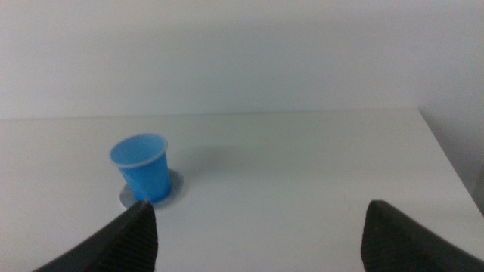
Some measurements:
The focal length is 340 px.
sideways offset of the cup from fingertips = left by 12.0 centimeters
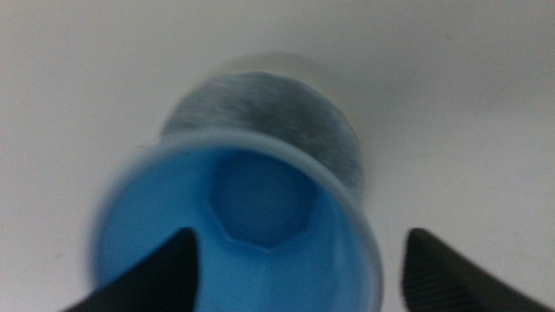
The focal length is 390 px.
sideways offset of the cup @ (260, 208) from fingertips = left by 1.3 centimeters
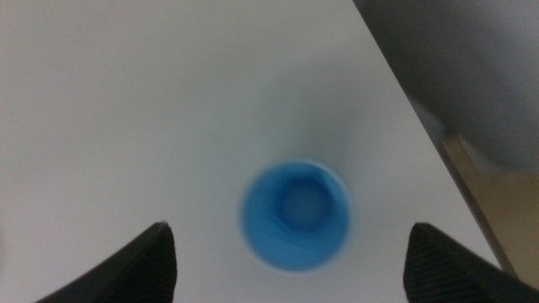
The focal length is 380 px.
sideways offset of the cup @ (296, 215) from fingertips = right by 1.6 centimeters
